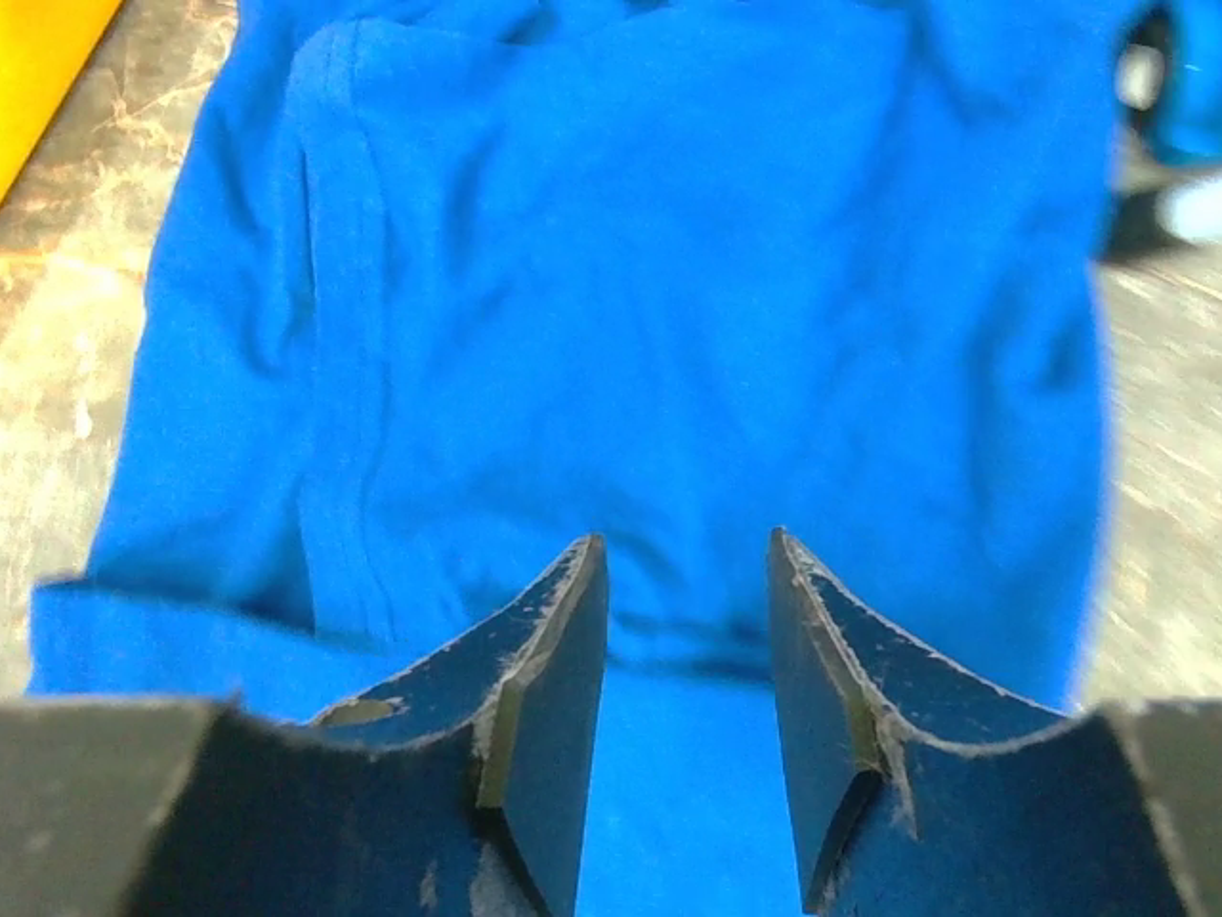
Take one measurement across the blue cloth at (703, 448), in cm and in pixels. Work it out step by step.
Physical size ~ 26.2 cm
Opposite edges: (129, 413), (1103, 473)
Apparent size = sqrt((1103 - 129)**2 + (473 - 413)**2) = 976 px
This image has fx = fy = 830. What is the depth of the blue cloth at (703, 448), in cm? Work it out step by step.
Depth = focal length * physical size / apparent size = 830 * 26.2 / 976 = 22.3 cm
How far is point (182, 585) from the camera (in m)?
0.223
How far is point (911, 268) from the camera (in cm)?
20.8
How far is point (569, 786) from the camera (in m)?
0.102
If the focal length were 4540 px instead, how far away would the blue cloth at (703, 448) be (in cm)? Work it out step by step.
Depth = focal length * physical size / apparent size = 4540 * 26.2 / 976 = 121.9 cm
